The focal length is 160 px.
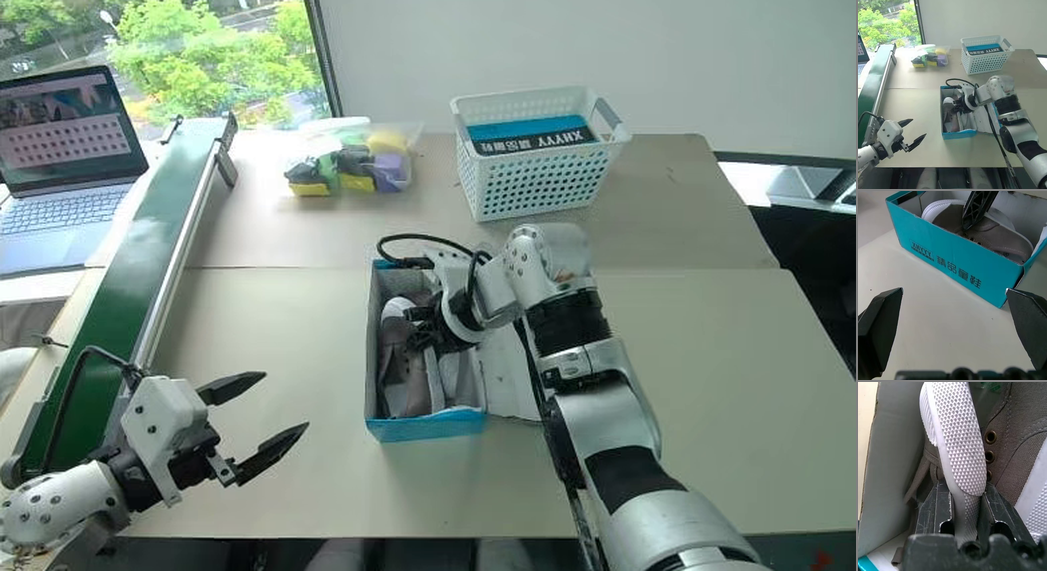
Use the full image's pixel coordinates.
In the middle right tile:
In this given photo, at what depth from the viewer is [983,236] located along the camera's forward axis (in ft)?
0.672

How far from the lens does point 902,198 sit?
0.774 feet

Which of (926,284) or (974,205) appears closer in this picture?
(974,205)

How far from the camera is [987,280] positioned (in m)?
0.191

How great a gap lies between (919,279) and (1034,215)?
19.2cm

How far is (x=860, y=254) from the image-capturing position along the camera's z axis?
0.287 m

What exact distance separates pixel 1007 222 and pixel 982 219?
0.036 metres

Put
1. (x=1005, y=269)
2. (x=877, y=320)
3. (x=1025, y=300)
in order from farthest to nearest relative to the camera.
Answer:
(x=1005, y=269)
(x=1025, y=300)
(x=877, y=320)

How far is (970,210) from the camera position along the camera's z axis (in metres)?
0.187

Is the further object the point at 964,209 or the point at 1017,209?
the point at 1017,209

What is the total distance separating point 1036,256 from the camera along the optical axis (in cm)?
15.5

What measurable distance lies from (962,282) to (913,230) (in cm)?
10.3

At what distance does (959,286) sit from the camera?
9.28 inches

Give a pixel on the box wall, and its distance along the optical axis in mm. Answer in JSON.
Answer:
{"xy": [953, 265], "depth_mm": 216}

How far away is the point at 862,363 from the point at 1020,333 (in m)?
0.079

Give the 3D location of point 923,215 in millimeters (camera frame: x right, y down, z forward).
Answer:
(-40, -98, 215)

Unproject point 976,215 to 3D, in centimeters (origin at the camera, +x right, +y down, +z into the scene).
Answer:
(2.8, -8.5, 19.1)

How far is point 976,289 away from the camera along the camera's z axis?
219 millimetres
